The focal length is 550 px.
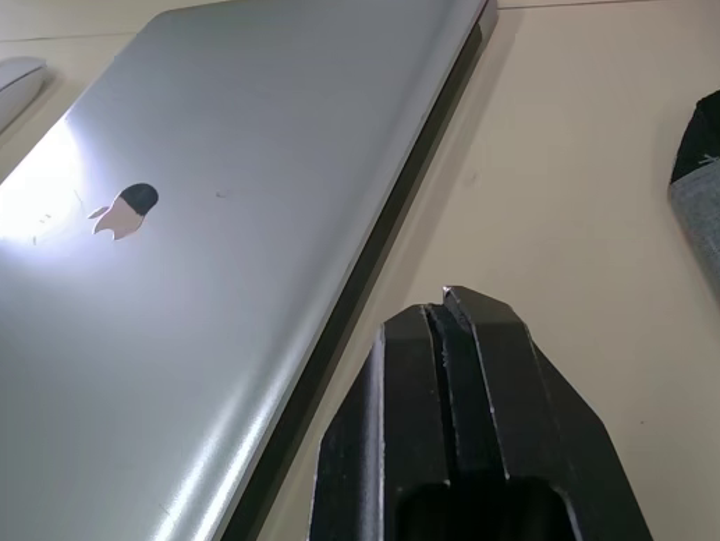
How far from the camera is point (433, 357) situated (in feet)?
0.233

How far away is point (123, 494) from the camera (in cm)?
15.6

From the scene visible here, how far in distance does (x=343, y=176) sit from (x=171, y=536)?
0.129m

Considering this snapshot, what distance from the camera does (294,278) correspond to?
18.4 cm

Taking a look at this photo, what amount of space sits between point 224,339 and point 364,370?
0.372 ft

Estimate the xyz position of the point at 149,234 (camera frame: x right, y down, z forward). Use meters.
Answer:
(-0.085, -0.014, 0.224)

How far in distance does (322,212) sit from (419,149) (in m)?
0.045

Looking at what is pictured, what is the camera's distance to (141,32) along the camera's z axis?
354mm

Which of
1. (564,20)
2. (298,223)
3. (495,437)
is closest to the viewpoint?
(495,437)

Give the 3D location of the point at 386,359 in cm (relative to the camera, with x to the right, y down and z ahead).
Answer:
(0.3, 1.1, 7.0)

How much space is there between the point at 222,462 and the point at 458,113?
16.4cm

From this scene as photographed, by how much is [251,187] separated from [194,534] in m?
0.127

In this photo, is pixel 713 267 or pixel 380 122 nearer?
pixel 713 267

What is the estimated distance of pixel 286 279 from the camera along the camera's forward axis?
18.4cm

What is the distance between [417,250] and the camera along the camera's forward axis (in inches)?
7.85

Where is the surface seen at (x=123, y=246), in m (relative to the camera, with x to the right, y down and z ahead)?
(-0.096, -0.010, 0.226)

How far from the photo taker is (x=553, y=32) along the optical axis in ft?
0.808

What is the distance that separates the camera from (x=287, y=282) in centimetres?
18.4

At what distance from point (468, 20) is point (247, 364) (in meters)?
0.174

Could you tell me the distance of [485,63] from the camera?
248 millimetres

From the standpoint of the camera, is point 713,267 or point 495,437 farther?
point 713,267

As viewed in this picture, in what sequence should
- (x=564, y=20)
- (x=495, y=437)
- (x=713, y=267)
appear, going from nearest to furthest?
(x=495, y=437) → (x=713, y=267) → (x=564, y=20)

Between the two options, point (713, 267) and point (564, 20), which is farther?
point (564, 20)
